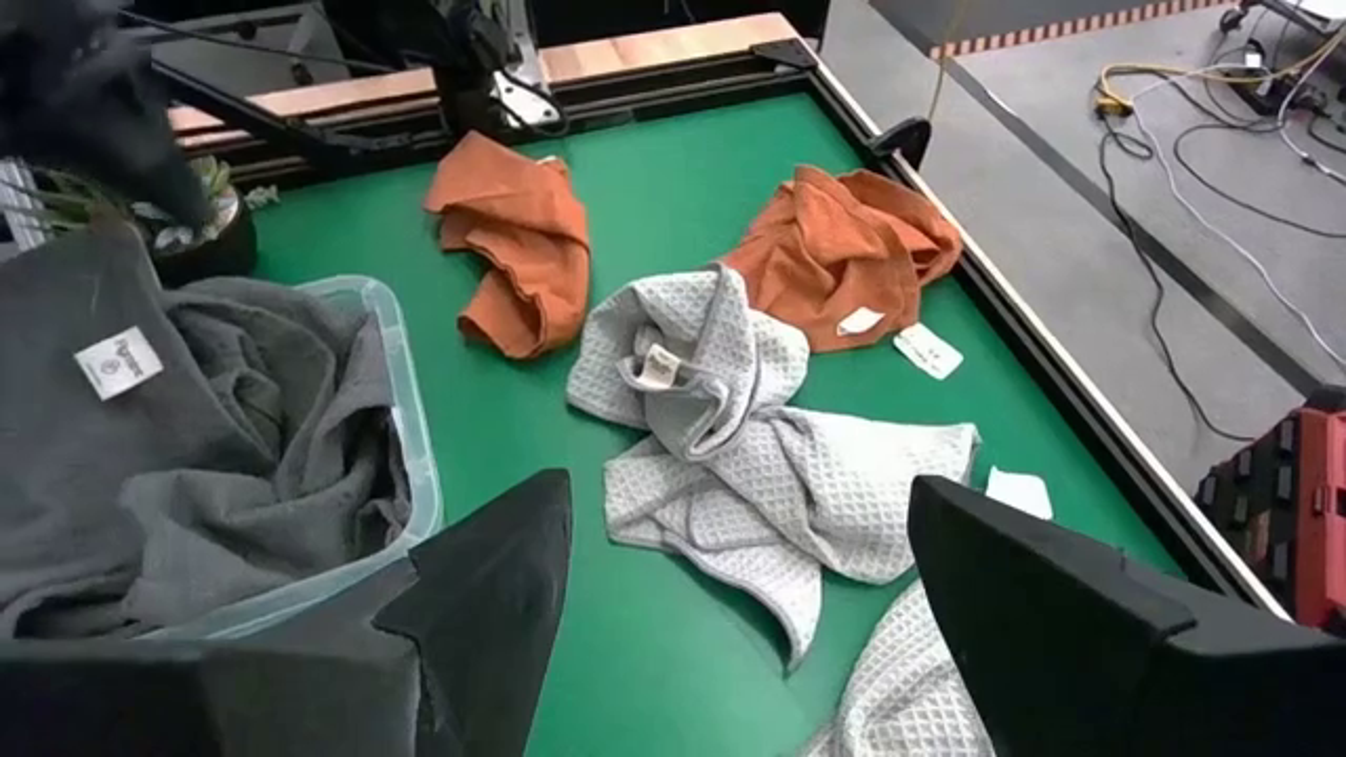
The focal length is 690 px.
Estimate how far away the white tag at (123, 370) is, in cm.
34.5
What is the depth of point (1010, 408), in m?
0.52
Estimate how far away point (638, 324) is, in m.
0.49
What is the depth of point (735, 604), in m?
0.43
